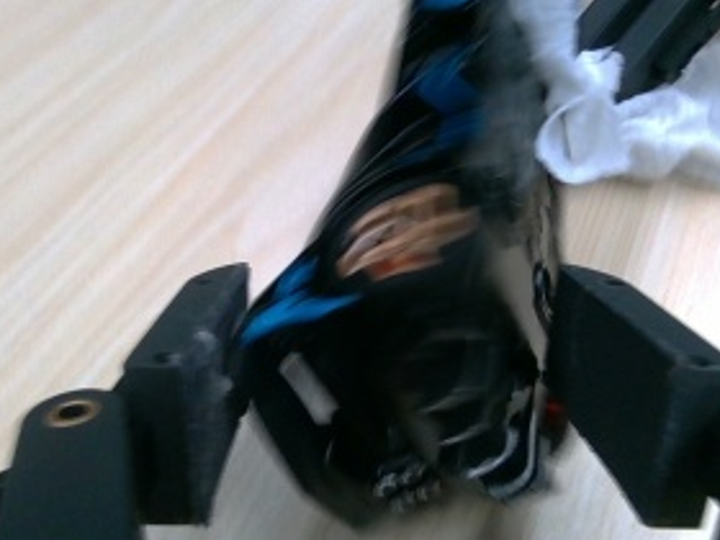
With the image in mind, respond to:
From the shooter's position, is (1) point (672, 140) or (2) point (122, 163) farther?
(2) point (122, 163)

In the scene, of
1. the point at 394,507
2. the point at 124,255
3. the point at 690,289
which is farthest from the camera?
the point at 124,255

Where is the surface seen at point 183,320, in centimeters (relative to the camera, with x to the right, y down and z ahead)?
(-2.5, 0.7, 8.0)

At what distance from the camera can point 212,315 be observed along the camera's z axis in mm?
81

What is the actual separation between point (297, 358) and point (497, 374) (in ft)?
0.096

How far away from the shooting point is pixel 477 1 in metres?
0.090

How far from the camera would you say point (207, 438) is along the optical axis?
0.248ft

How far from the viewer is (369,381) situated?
0.082 m

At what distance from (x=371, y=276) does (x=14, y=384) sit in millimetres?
125

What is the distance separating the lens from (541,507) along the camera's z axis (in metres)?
0.122

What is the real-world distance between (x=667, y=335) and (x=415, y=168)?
0.041 meters

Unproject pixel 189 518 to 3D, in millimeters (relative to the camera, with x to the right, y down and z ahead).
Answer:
(-23, 33, 74)

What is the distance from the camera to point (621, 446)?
7.9 centimetres

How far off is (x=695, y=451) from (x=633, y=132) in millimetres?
114

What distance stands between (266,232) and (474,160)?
4.08 inches

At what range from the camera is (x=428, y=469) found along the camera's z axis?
0.294ft

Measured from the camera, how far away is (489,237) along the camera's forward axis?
0.078 metres

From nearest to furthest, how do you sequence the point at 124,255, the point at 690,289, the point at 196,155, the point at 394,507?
the point at 394,507 < the point at 690,289 < the point at 124,255 < the point at 196,155

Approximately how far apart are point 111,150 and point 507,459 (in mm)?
180

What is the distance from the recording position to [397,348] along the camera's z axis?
7.8cm

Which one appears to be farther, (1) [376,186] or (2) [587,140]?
(2) [587,140]

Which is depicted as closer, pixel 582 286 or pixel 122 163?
pixel 582 286

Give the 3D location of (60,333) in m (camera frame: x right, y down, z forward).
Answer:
(-0.087, 0.018, 0.160)
